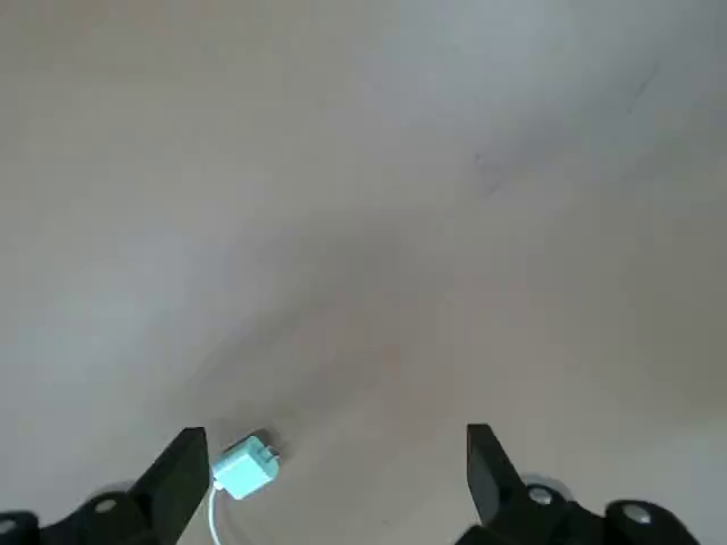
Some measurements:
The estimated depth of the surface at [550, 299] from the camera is 373mm.
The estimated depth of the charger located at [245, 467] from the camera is 397mm.
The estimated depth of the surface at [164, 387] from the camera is 409mm.
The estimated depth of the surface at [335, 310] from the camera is 383mm.
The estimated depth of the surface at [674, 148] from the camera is 337mm.
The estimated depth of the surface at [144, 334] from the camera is 395mm.
